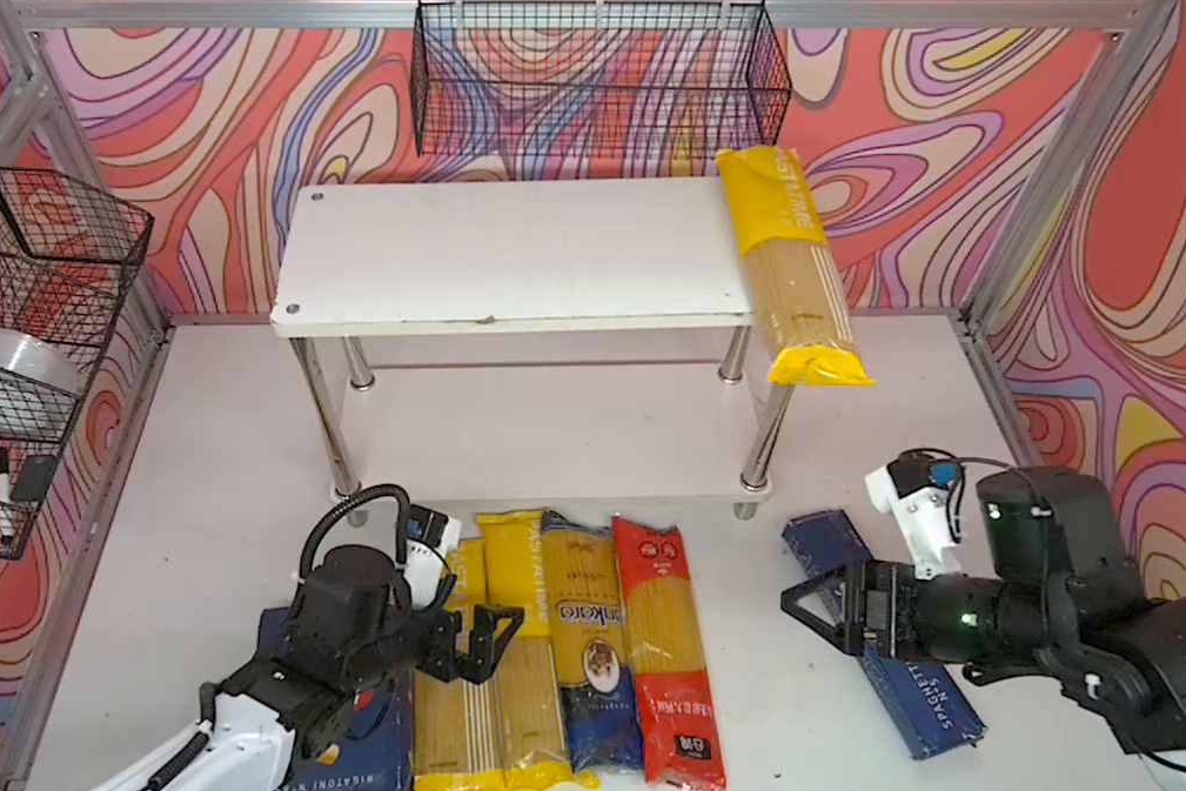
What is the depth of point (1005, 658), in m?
0.55
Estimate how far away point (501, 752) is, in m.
0.83
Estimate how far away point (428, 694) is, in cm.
85.8
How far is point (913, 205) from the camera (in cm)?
115.9
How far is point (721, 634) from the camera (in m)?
0.93
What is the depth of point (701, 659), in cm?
90.0
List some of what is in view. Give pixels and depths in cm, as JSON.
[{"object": "blue Barilla rigatoni box", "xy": [366, 769], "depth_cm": 77.3}, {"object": "blue Ankara spaghetti bag", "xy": [595, 617], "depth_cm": 91.3}, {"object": "silver tape roll", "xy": [8, 361], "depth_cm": 74.8}, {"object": "white two-tier shelf", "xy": [630, 255], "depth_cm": 80.2}]
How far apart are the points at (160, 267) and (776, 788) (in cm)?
100.4
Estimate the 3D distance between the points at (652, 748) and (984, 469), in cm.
57.9
